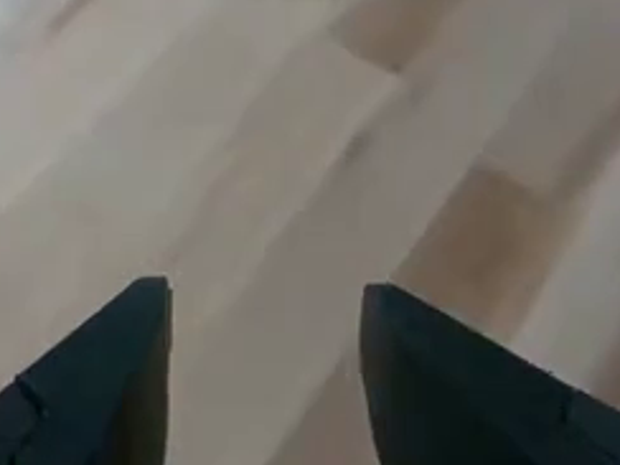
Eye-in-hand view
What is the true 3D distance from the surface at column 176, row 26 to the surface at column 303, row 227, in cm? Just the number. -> 11.3
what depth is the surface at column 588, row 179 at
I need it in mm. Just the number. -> 337
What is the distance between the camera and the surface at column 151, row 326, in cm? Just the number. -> 9.0
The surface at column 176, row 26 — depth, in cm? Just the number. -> 35.5
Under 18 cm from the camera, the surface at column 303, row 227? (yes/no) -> No
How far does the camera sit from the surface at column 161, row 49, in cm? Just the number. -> 34.8
